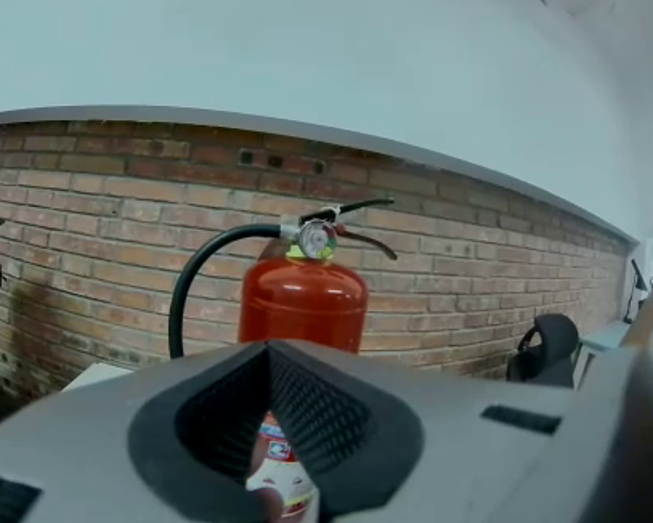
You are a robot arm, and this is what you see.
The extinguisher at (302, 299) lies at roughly 0.202 m from the camera.
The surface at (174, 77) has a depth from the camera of 0.351 m.
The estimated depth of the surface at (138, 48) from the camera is 0.305 m.
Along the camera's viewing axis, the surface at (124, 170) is 0.463 m out.
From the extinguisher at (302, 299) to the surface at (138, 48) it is 0.640 m.
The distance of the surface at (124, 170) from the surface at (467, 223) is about 1.062 m.
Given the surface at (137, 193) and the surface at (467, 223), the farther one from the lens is the surface at (467, 223).
